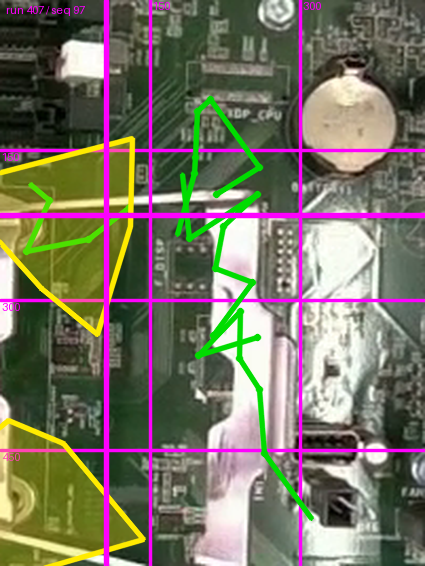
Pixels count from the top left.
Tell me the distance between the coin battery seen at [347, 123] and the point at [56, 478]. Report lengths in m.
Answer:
0.093 metres.
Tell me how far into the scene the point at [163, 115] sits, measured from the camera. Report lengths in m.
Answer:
0.174 metres.
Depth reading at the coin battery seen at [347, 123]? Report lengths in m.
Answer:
0.174 metres.
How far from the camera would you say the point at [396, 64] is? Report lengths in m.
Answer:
0.183 metres.
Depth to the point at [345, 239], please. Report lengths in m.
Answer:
0.180 metres.
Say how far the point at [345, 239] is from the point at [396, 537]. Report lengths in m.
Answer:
0.064 metres.
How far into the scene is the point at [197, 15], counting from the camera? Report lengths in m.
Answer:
0.175 metres.
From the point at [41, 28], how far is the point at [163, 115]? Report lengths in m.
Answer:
0.030 metres.
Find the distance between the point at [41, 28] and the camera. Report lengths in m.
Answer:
0.163 metres.
